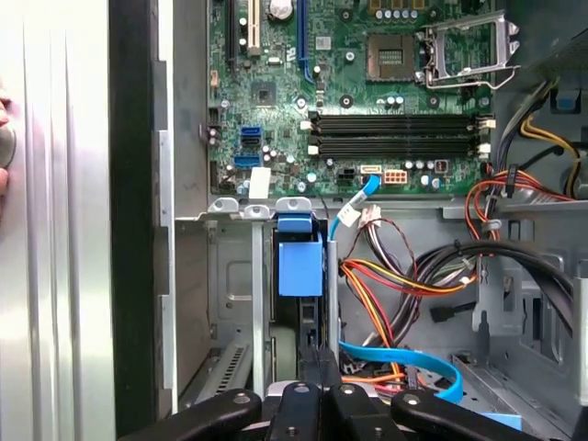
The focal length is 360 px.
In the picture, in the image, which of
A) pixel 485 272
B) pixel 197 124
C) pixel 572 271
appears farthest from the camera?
pixel 197 124

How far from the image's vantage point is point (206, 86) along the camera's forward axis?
1.030 feet

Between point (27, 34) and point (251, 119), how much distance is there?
23.1 centimetres

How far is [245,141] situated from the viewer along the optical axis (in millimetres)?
311

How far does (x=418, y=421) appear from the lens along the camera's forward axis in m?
0.10

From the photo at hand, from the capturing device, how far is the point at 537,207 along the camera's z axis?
0.24 meters

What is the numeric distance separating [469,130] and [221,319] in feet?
0.90

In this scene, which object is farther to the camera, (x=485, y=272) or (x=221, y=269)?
(x=221, y=269)

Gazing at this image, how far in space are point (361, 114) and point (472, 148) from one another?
0.10 metres

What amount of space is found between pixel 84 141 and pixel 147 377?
264 millimetres

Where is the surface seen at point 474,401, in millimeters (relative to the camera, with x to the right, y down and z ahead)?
(128, 125, 256)

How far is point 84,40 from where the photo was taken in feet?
1.10

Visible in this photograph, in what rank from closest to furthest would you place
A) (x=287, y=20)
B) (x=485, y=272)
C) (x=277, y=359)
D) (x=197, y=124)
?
(x=277, y=359) < (x=485, y=272) < (x=197, y=124) < (x=287, y=20)

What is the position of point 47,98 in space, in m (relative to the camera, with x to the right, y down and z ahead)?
(-0.232, -0.119, 0.338)

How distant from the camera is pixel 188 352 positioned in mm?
255

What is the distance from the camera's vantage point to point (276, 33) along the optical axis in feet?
1.03

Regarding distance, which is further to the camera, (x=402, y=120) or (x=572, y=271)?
(x=402, y=120)

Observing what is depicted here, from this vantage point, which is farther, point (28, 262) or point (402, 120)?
point (28, 262)

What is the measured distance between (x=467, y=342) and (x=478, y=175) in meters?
0.15

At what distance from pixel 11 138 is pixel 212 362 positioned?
0.912ft

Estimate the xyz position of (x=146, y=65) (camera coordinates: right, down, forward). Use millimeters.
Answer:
(-66, -71, 161)

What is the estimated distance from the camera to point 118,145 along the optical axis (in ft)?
0.53

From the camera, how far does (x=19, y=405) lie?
0.34m
